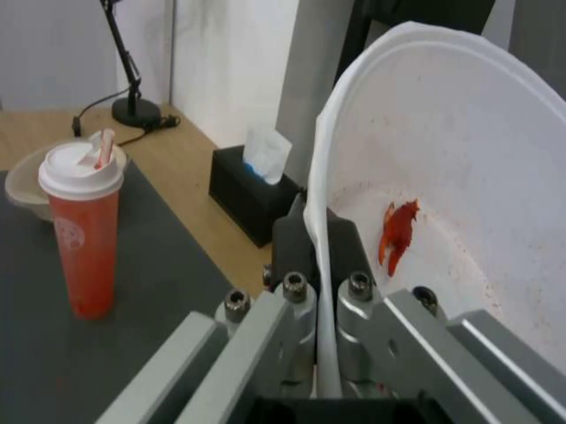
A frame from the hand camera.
Operator: Depth order question: does the bowl @ 472,177 come after pixel 34,218 going away from the camera?
a) Yes
b) No
Robot: b) No
Operator: When you look at this photo, can you tell me which of the two, pixel 447,167 or pixel 191,45, is positioned farther away from the camera that took it?
a) pixel 447,167
b) pixel 191,45
Robot: b) pixel 191,45
Operator: Tell me the distance between pixel 128,374 and the bowl @ 472,177.
a) 5 centimetres
b) 44 centimetres
c) 10 centimetres
d) 21 centimetres
Robot: b) 44 centimetres
Operator: Which one is closer to the lens, the red scrap @ 398,232 or pixel 52,290, in this image?
a) pixel 52,290
b) the red scrap @ 398,232
Robot: b) the red scrap @ 398,232
Operator: Could you figure out which of pixel 128,374 and pixel 356,35 is farther away?
a) pixel 356,35
b) pixel 128,374
Robot: a) pixel 356,35
Operator: Give me the depth of pixel 160,274.
a) 52 centimetres
b) 25 centimetres
Robot: a) 52 centimetres
Operator: How far does the red scrap @ 398,232 sit from pixel 447,167?
a) 10 centimetres
b) 5 centimetres
Robot: b) 5 centimetres
Operator: How far is pixel 34,218 away from pixel 356,35?
a) 74 centimetres
b) 148 centimetres
c) 37 centimetres
Robot: a) 74 centimetres
